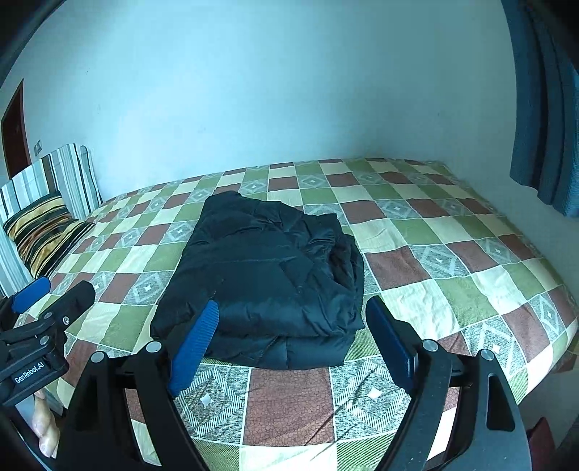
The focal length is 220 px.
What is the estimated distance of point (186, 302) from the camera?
21.9cm

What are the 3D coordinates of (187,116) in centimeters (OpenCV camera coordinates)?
(-45.7, -54.3, 76.0)

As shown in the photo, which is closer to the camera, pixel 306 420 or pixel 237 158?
pixel 306 420

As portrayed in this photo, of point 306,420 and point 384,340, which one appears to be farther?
point 306,420

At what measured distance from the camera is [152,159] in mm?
852

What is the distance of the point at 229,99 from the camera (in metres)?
0.735

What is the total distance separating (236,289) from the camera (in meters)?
0.238

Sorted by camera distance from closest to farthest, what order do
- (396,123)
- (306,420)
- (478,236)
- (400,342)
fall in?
(400,342)
(306,420)
(478,236)
(396,123)

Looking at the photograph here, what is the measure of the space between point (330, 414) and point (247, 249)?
0.234 m

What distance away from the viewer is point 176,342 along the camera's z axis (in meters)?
0.071

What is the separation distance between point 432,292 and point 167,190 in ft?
3.130

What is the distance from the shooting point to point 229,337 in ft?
0.767

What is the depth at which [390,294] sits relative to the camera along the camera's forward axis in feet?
1.030

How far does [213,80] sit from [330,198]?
698 millimetres

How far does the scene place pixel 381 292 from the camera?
0.320 metres

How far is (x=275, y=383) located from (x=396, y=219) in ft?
1.420

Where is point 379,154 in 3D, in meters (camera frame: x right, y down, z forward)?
(0.381, -0.384, 0.863)

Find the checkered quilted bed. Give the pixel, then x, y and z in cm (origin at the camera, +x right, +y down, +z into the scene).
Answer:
(452,261), at (31.1, 3.8, 34.6)
